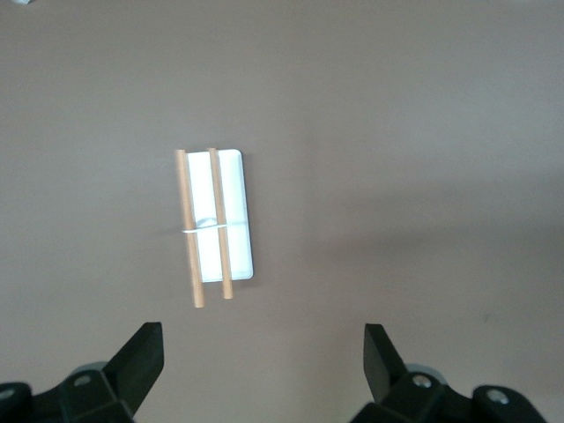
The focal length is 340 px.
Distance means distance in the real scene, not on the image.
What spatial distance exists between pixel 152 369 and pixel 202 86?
56.6 cm

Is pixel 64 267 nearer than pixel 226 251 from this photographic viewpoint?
No

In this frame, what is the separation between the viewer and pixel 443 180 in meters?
0.636

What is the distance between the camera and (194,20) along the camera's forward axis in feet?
1.976

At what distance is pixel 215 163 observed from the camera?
0.527 meters

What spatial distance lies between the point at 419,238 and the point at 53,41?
2.483 ft

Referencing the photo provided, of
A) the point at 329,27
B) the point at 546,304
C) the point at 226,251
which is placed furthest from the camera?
the point at 546,304

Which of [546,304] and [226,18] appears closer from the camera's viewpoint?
[226,18]

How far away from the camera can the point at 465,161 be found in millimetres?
633

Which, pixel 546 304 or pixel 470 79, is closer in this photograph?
pixel 470 79

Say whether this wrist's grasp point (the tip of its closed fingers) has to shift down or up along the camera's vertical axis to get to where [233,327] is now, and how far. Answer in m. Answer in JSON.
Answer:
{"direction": "down", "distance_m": 0.154}

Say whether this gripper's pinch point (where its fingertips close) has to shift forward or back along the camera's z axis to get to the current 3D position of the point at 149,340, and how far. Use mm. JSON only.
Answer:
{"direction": "back", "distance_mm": 27}

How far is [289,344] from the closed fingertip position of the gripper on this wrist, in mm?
535

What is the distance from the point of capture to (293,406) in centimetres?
67.7

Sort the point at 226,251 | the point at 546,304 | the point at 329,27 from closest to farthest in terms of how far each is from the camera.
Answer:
the point at 226,251 → the point at 329,27 → the point at 546,304

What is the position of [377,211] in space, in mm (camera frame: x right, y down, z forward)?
(174, -8, 640)

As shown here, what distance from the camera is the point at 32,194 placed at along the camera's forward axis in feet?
2.062

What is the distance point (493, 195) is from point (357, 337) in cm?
37.5

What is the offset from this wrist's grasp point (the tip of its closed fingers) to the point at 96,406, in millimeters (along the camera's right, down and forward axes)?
(-42, -9, -70)

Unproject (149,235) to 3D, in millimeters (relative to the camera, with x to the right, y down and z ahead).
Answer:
(-254, 38, 639)

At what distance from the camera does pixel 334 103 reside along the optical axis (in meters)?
0.620

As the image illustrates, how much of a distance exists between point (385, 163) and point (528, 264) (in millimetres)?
344

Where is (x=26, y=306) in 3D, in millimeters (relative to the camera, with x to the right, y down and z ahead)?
(-495, 174, 649)

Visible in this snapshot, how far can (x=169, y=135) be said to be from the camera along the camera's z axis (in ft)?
2.039

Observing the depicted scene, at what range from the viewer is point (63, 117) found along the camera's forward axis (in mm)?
616

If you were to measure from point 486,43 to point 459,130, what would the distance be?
16.1 centimetres

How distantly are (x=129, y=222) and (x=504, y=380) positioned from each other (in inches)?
31.42
